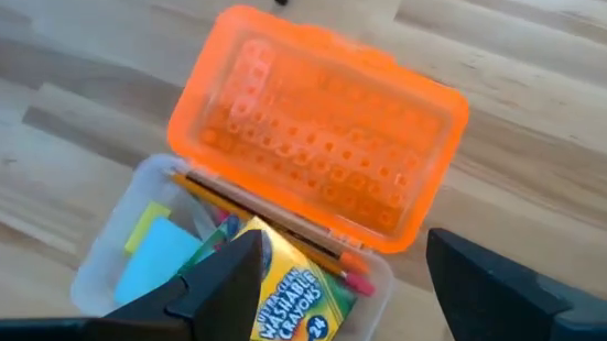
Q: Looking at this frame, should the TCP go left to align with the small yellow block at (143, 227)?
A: yes
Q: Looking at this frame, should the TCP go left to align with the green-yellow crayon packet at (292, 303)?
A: yes
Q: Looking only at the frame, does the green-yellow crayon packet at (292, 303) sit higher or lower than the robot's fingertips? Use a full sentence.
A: The green-yellow crayon packet at (292, 303) is lower in the frame.
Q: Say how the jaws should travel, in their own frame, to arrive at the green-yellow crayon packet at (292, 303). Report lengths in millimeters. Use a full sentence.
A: In the end effector's own frame, reaching the green-yellow crayon packet at (292, 303) takes a move of 26mm left, 108mm down and 105mm forward.
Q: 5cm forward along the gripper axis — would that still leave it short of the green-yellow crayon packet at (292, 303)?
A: yes
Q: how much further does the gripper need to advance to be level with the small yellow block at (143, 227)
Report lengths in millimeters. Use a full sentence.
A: Along the tool axis, the small yellow block at (143, 227) sits beyond the tool tip by 167mm.
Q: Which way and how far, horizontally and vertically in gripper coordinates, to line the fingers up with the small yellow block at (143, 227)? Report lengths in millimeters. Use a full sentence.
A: To line the gripper up with the small yellow block at (143, 227) in its own frame, it should move 153mm left and 82mm down.
